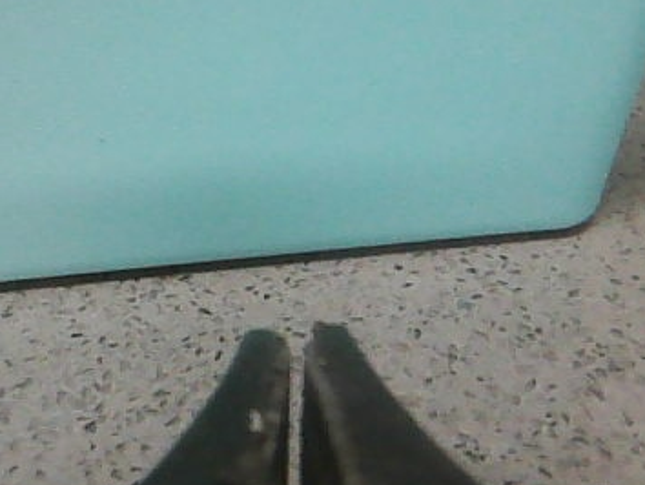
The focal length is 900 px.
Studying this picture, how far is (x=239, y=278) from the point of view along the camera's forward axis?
0.204 metres

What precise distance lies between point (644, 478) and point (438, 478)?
101mm

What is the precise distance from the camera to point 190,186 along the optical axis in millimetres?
186

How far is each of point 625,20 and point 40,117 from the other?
0.375ft

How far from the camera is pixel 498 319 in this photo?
0.196 meters

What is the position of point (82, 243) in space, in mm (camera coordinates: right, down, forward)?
(-51, 0, 191)

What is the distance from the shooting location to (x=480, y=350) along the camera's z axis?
18.9cm

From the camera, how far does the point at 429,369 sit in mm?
185

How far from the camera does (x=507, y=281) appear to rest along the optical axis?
206mm

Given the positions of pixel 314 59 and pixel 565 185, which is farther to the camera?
pixel 565 185

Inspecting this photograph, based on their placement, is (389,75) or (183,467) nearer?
(183,467)

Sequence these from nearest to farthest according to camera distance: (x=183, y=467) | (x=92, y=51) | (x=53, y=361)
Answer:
(x=183, y=467) → (x=92, y=51) → (x=53, y=361)

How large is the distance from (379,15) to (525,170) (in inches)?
2.12

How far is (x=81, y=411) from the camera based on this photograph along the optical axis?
0.573 ft

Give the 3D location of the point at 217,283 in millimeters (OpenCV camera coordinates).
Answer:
(-24, 9, 202)

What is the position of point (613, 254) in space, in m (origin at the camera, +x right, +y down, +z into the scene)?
(0.068, 0.003, 0.214)

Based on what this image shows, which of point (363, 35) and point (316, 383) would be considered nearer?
point (316, 383)

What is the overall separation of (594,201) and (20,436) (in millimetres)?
135

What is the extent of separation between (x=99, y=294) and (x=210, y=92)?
57 mm

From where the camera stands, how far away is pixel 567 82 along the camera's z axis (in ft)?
0.600

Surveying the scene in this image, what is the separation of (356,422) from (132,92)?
3.90 inches

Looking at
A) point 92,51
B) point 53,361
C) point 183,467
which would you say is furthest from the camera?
point 53,361

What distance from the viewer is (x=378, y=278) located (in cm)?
20.5
